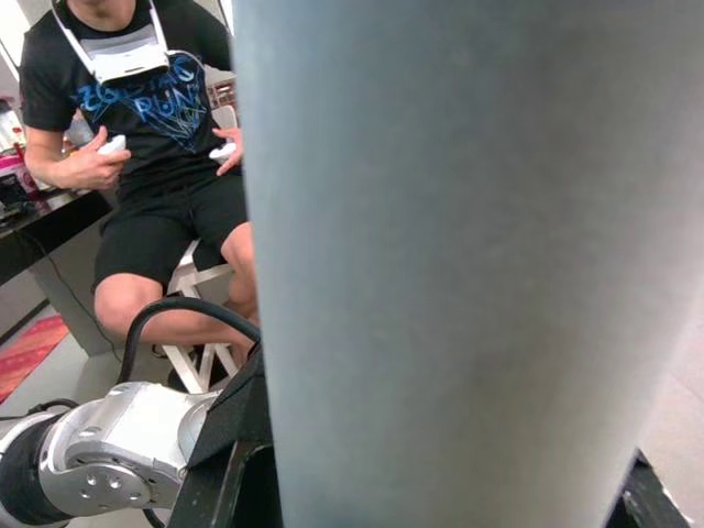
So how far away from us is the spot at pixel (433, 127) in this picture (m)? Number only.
0.045
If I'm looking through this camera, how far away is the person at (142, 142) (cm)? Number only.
107.5
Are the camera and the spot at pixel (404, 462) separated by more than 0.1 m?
No
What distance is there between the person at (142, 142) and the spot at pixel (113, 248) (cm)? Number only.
26.4
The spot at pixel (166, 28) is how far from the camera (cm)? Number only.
101.2
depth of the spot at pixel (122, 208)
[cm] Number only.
113.0
